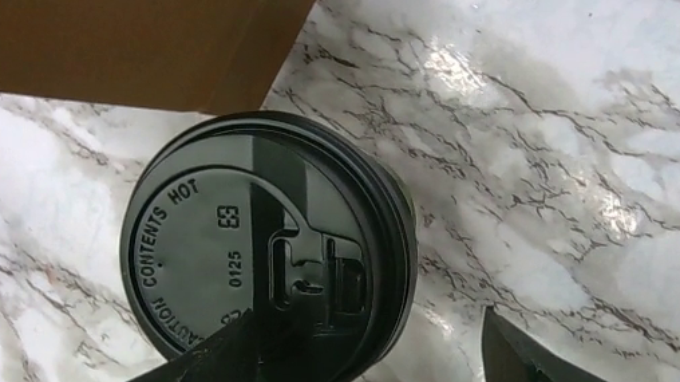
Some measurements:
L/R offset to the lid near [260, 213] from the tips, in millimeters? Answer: 30 left
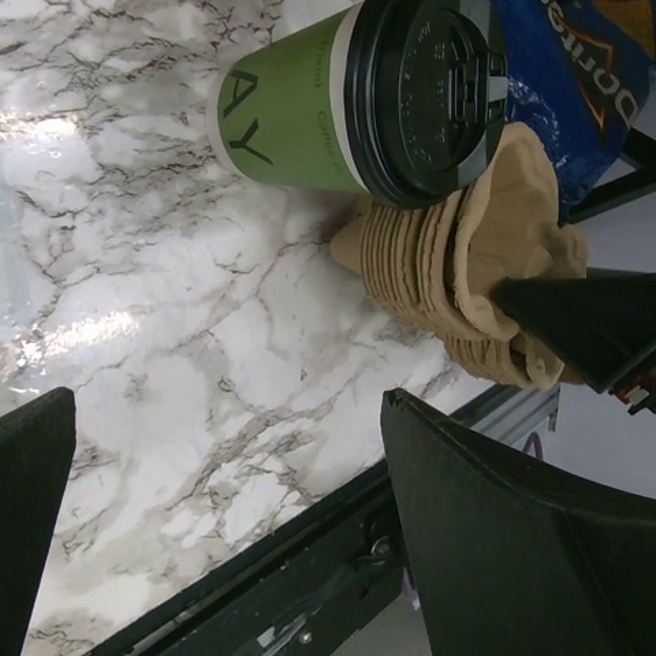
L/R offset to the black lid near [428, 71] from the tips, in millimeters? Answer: 73 right
